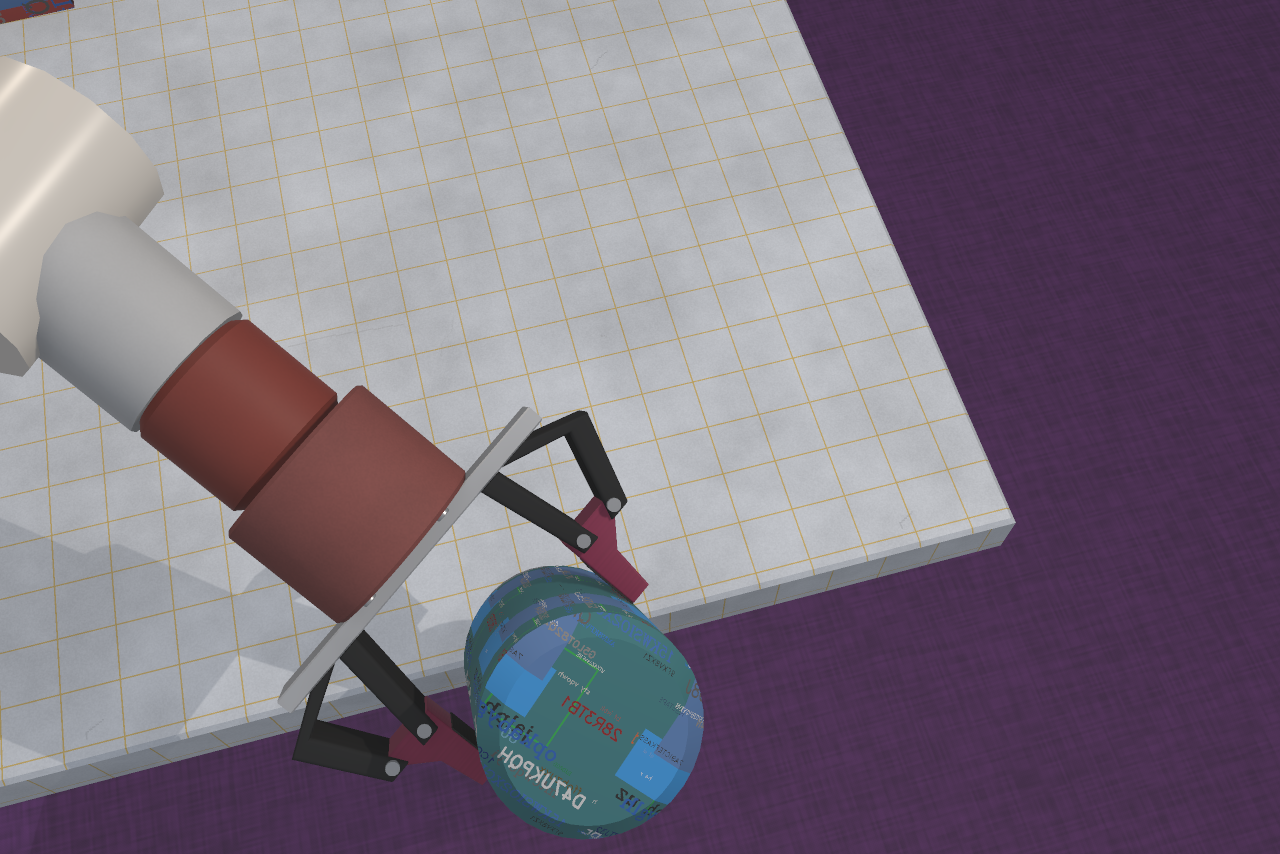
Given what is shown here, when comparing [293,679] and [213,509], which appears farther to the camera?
[213,509]

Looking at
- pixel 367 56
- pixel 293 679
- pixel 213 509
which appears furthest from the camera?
pixel 367 56

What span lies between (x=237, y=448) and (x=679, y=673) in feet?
0.476

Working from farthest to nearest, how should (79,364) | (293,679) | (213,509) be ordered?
(213,509)
(293,679)
(79,364)

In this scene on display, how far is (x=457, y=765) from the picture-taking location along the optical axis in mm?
395

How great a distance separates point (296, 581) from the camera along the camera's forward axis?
1.238 feet

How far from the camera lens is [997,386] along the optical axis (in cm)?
134.7

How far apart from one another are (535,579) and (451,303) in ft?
0.655

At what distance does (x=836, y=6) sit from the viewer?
5.260 feet

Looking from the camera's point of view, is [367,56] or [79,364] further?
[367,56]

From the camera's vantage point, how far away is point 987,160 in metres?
1.487

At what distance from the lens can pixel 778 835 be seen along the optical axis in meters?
1.136

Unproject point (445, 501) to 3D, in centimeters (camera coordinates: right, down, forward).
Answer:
(-5.9, 2.3, 37.8)

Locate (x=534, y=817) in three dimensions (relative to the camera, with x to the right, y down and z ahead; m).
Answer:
(-0.030, 0.111, 0.353)

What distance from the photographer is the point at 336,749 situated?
0.386 meters

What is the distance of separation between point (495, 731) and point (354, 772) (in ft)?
0.216

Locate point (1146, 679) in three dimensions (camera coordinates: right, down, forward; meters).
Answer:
(0.488, 0.243, 1.199)

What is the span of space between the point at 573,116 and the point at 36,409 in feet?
0.952

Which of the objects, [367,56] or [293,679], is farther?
[367,56]

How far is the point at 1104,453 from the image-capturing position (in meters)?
1.309

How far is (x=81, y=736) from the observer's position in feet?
1.614

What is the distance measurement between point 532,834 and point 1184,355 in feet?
2.812

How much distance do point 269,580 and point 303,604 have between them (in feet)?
0.062
